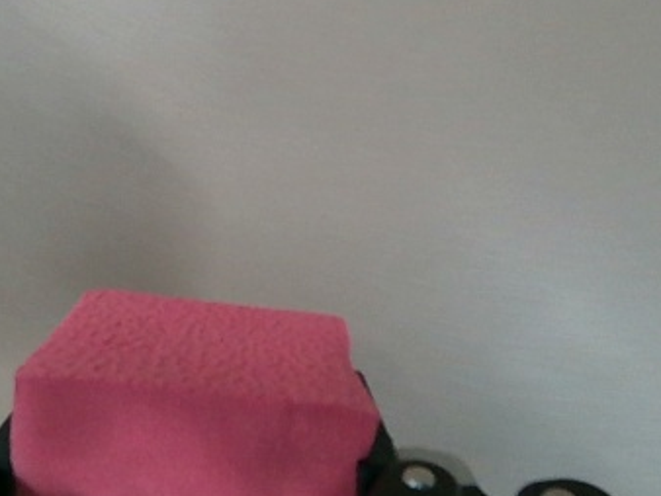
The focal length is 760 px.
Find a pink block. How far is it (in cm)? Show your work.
Location: (192, 434)
Edge pixels: (13, 451), (357, 462)
Size in the image = √((357 - 13)² + (462 - 451)²) = 344 px
Actual size ≈ 5.5 cm
Depth = focal length × actual size / size in the image = 760 × 5.5 / 344 = 12.2 cm
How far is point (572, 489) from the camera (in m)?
0.108
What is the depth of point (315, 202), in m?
0.245
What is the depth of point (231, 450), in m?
0.121
